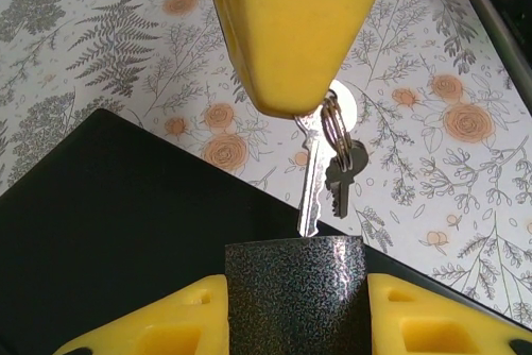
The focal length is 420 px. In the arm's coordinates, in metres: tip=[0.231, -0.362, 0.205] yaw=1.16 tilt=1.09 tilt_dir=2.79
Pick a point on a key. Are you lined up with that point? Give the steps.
Key: pixel (338, 182)
Going straight down, the gripper lands at: (299, 297)
Error right in the picture ≈ 0.011 m
Error up in the picture ≈ 0.031 m
Picture right, in the arm's axes = (cos(yaw), sin(yaw)) = (cos(1.16), sin(1.16)) = (0.399, 0.917)
Picture up, in the arm's axes = (-sin(yaw), cos(yaw)) = (-0.917, 0.399)
Move = error right * picture right + error up * picture up = 0.011 * (0.399, 0.917) + 0.031 * (-0.917, 0.399) = (-0.024, 0.022) m
Goal = tip + move = (0.231, -0.362) + (-0.024, 0.022) = (0.207, -0.340) m
Distance to move = sqrt((-0.024)^2 + 0.022^2) = 0.033 m
Lined up (within 0.02 m)? 0.033 >= 0.02, so no
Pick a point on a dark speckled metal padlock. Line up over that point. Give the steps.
Dark speckled metal padlock: pixel (298, 291)
Going straight down, the gripper lands at: (299, 297)
Error right in the picture ≈ 0.001 m
Error up in the picture ≈ -0.002 m
Picture right, in the arm's axes = (cos(yaw), sin(yaw)) = (cos(1.16), sin(1.16)) = (0.399, 0.917)
Picture up, in the arm's axes = (-sin(yaw), cos(yaw)) = (-0.917, 0.399)
Move = error right * picture right + error up * picture up = 0.001 * (0.399, 0.917) + (-0.002) * (-0.917, 0.399) = (0.002, 0.000) m
Goal = tip + move = (0.231, -0.362) + (0.002, 0.000) = (0.233, -0.362) m
Distance to move = sqrt(0.002^2 + 0.000^2) = 0.002 m
Lined up before moving (within 0.02 m)? 0.002 < 0.02, so yes
